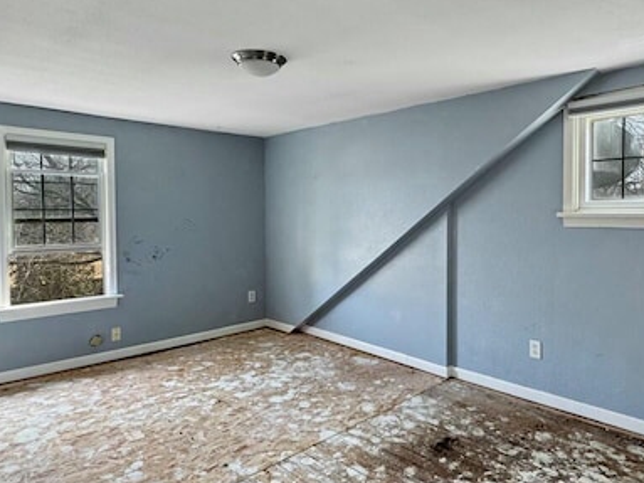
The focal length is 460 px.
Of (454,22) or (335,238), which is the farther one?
(335,238)

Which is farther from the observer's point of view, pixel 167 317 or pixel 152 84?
pixel 167 317

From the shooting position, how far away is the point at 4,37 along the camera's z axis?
2.28 m

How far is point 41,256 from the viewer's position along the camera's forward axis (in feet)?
12.7

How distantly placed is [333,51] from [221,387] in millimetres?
2462

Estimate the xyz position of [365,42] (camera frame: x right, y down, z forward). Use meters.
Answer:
(0.22, -0.97, 2.22)

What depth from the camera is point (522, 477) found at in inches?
85.5

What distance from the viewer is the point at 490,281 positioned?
324 centimetres

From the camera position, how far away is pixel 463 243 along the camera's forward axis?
3.40m

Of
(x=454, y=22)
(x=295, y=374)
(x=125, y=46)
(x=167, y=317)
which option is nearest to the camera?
(x=454, y=22)

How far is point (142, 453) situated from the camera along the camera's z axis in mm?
2615

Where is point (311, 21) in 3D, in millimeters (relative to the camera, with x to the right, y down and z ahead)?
(-34, -945, 1971)

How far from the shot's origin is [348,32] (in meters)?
2.10

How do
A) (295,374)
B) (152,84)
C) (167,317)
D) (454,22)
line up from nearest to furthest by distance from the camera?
(454,22)
(152,84)
(295,374)
(167,317)

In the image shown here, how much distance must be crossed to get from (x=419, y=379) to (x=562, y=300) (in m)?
1.23

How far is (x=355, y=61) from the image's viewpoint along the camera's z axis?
2499mm

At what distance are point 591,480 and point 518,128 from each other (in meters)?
2.01

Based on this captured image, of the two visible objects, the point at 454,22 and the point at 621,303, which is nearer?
the point at 454,22

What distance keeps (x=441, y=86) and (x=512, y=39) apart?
89 centimetres

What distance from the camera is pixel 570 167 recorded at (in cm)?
274

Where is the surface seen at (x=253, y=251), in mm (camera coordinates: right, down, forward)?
(-715, 101, 5112)

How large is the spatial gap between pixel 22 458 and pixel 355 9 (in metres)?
2.78

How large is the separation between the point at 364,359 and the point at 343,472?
5.59 feet
